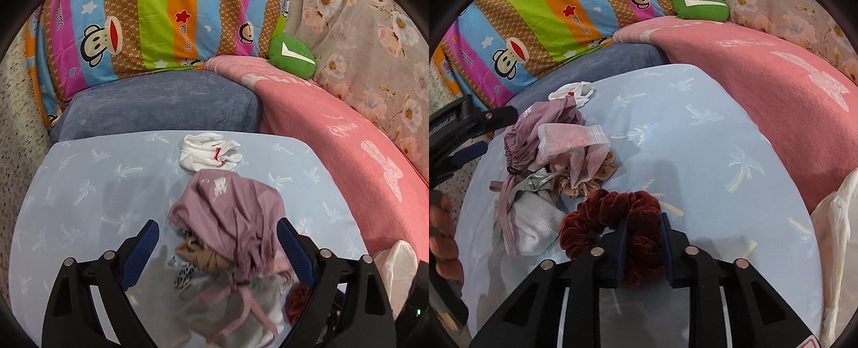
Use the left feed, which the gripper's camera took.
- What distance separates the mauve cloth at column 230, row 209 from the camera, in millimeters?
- 142 mm.
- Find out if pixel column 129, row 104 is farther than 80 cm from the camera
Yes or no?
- No.
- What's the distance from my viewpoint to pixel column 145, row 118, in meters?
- 0.394 m.
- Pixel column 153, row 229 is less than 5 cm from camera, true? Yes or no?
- No.
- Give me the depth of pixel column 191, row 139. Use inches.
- 10.2 in.
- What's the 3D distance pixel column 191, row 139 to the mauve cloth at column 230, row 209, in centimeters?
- 15.5 cm.
